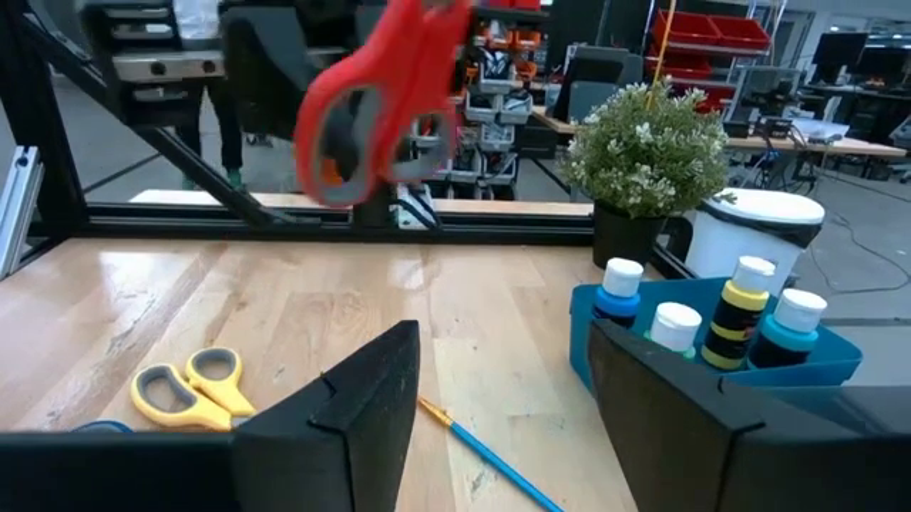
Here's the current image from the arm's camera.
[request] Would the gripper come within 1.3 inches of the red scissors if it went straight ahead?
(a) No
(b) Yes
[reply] (a)
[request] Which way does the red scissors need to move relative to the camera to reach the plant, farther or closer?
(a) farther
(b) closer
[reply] (a)
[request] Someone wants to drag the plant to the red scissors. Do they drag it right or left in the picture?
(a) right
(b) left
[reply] (b)
